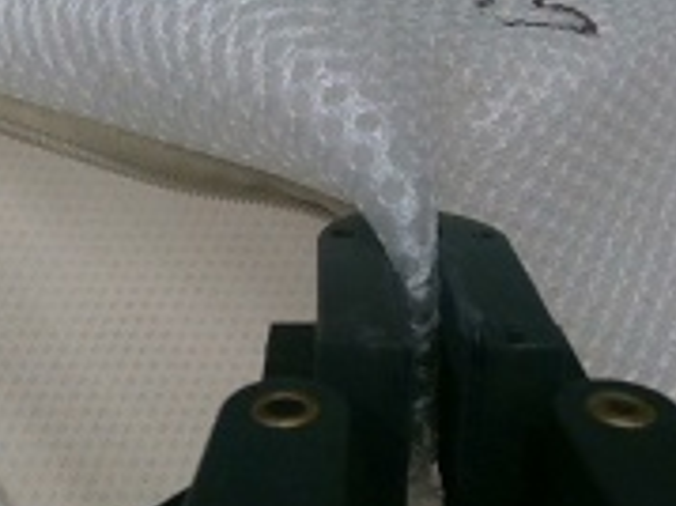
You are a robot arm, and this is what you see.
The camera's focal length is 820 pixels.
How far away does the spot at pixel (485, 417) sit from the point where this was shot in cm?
7.8cm.

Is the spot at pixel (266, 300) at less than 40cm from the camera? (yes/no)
Yes.

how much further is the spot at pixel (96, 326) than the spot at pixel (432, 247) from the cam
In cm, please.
11.9cm.

